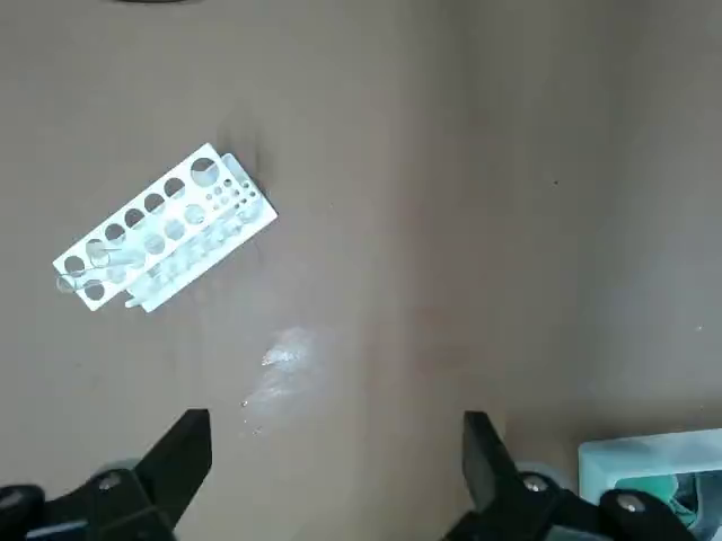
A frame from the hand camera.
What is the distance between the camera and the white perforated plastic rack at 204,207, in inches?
Approximately 18.5 inches.
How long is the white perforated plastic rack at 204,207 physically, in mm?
236 millimeters end to end.
